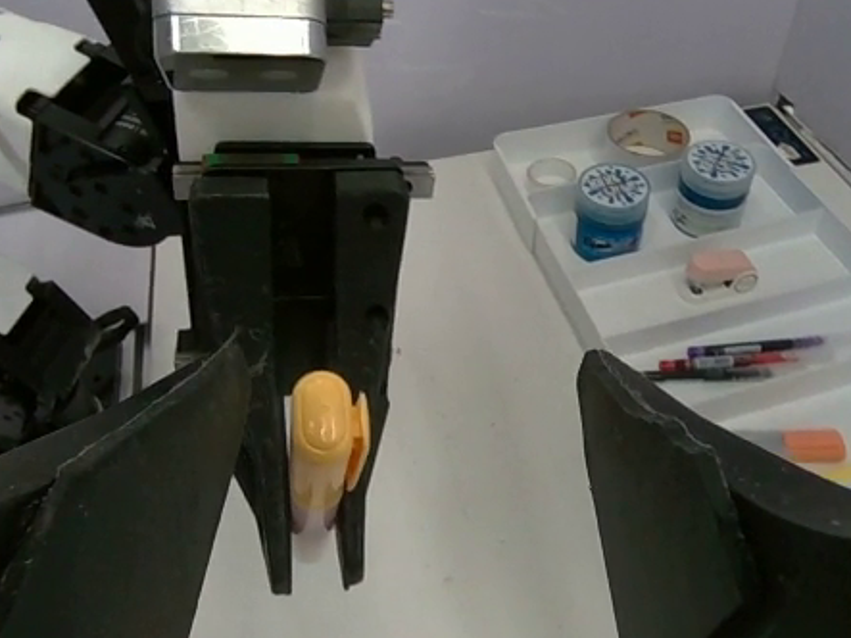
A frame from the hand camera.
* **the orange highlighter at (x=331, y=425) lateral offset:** left 0.8 in
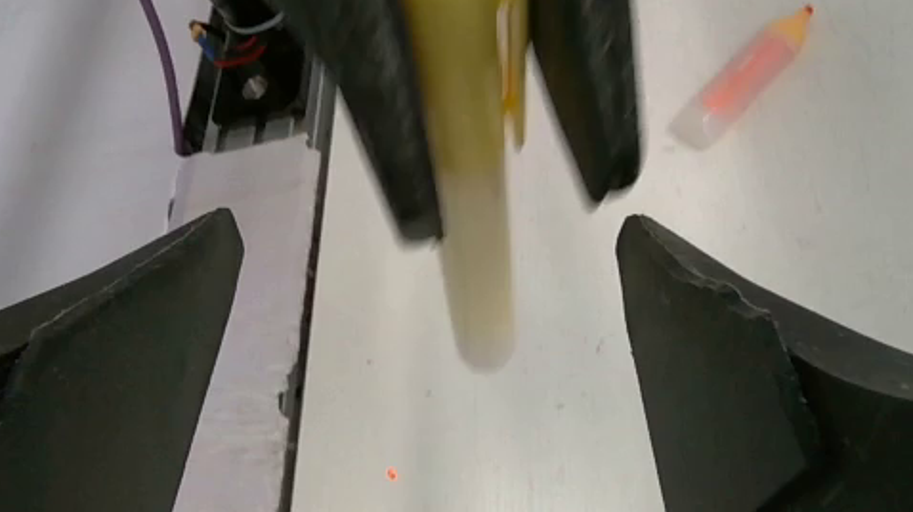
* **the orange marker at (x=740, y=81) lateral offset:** right 6.0 in
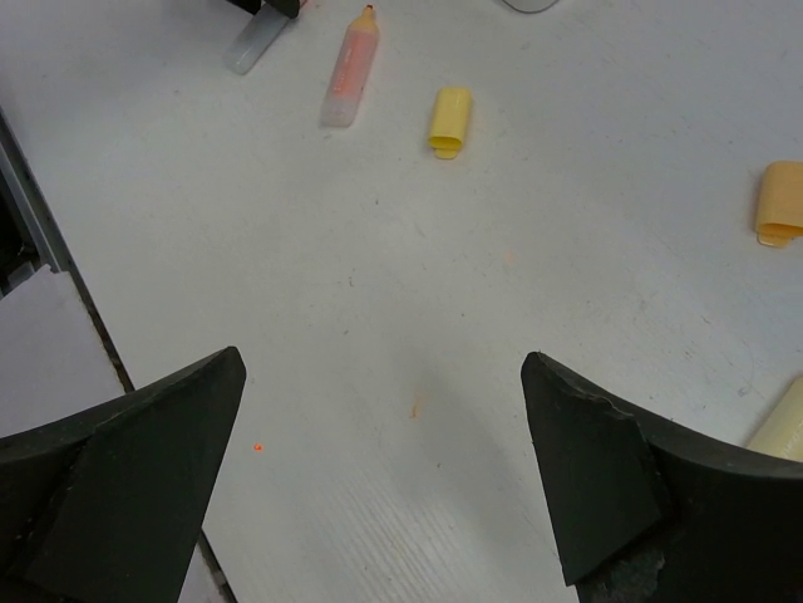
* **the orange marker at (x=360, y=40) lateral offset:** left 1.0 in
